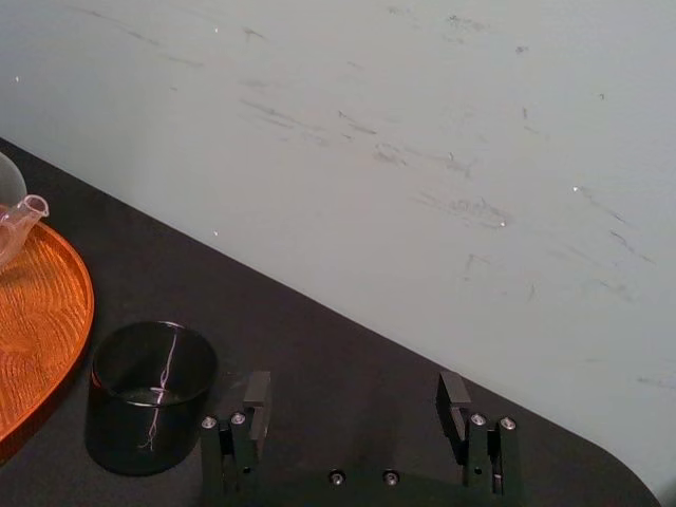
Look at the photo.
(1) From where this photo was taken, how far away is the spot at 608,334?
Solution: 14.7 inches.
(2) Estimate the camera's range to the spot at 77,334.
Solution: 11.6 inches.
(3) The spot at 31,152 — depth?
Solution: 20.0 inches.
(4) Judge whether the spot at 567,491 lies more than 6 inches away from the camera.
Solution: Yes.
(5) Taking depth into account, what's the distance between the spot at 567,491 and the spot at 353,85?
Solution: 15.2 inches.
(6) At what distance from the camera does the spot at 484,142 appear?
Solution: 13.7 inches.
(7) Compute the norm of the vector from the spot at 77,334 to the spot at 31,152.
Solution: 13.5 inches.
(8) Does the spot at 552,149 lie beyond 20 inches of the camera?
Solution: No.
